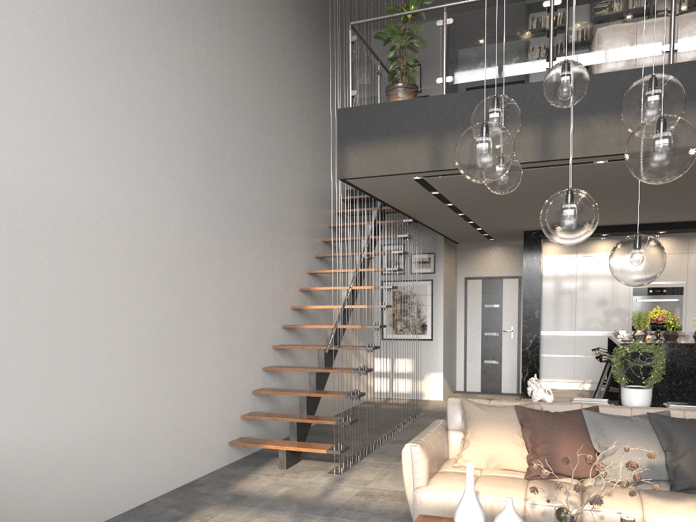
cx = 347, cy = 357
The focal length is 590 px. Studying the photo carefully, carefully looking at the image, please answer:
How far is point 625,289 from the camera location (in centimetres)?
877

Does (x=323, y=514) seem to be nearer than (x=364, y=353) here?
Yes

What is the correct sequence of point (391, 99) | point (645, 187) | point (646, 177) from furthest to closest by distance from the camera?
point (645, 187) → point (391, 99) → point (646, 177)

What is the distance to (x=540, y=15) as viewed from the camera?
4615 millimetres

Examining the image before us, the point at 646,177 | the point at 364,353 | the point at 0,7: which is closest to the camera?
the point at 646,177

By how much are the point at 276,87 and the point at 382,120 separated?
216 cm

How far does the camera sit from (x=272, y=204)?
6573 mm

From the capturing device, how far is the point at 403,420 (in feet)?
26.4

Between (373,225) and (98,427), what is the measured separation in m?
3.58

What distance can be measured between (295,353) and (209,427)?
76.1 inches

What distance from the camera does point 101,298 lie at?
4.22 metres

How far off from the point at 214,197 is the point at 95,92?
1525 mm

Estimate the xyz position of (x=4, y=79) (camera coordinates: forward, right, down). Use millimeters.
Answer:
(3468, -2003, -1620)

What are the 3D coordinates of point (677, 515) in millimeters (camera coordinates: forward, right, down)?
(3334, 1849, 884)

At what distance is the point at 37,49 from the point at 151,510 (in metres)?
3.20

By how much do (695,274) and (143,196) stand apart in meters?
7.55

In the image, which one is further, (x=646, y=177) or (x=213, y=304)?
(x=213, y=304)

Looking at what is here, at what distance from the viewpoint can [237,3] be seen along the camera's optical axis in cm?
582

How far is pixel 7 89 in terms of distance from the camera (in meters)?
3.49

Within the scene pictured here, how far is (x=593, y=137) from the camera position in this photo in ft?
14.7

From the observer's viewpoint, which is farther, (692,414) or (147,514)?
(147,514)

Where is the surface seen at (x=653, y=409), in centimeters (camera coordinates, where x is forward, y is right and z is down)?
(413, 212, 36)

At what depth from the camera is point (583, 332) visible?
9.02 m
